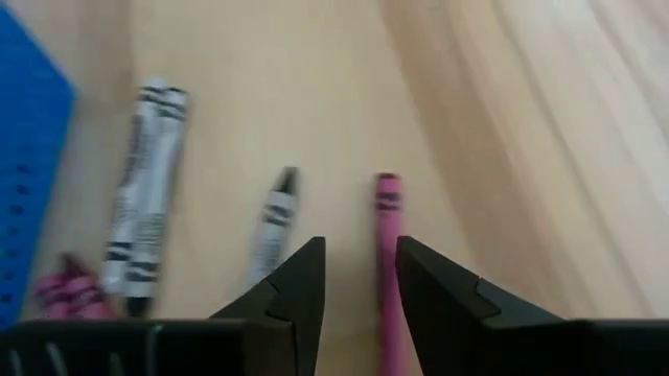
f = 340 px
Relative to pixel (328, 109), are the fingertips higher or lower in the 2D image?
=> lower
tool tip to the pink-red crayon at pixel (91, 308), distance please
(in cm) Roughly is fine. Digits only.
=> 9
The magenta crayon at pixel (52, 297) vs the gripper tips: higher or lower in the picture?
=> lower
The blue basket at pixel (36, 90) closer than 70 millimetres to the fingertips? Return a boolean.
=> false
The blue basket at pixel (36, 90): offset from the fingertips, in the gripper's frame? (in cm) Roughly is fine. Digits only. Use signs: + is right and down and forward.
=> (-11, -5, 2)
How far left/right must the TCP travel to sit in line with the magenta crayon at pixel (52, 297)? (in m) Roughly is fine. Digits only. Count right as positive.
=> -0.10
